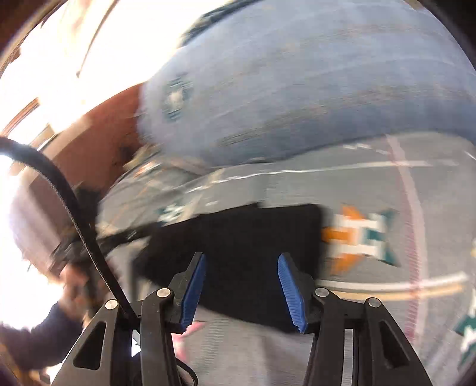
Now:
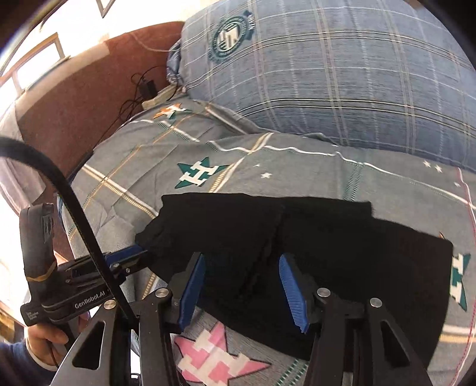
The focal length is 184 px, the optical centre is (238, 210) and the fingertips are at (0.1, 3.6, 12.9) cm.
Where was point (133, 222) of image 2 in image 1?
[130, 252]
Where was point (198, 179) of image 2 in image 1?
[172, 217]
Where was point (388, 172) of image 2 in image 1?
[304, 171]
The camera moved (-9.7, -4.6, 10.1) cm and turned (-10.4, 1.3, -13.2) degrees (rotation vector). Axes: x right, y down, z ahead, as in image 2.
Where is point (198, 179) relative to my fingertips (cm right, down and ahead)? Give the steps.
In image 1: (172, 217)
Lens distortion: too large to triangulate
Depth ≈ 36.1 cm
Right of the camera ≈ -8.1 cm
Down from the camera ≈ -6.3 cm
From the fingertips = (right, down, depth) - fingertips = (-8.1, -6.3, 36.1) - (0.1, 3.6, 12.9) = (-8.2, -9.9, 23.2) cm
If I closed now, would that point be between the fingertips? no
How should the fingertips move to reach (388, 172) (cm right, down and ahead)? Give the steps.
In image 1: (304, 171)
Lens distortion: too large to triangulate
Depth ≈ 21.6 cm
Right of the camera ≈ 23.7 cm
Down from the camera ≈ -6.1 cm
From the fingertips = (right, down, depth) - fingertips = (23.7, -6.1, 21.6) - (0.1, 3.6, 12.9) = (23.6, -9.7, 8.7) cm
If I closed now, would that point be between the fingertips? no
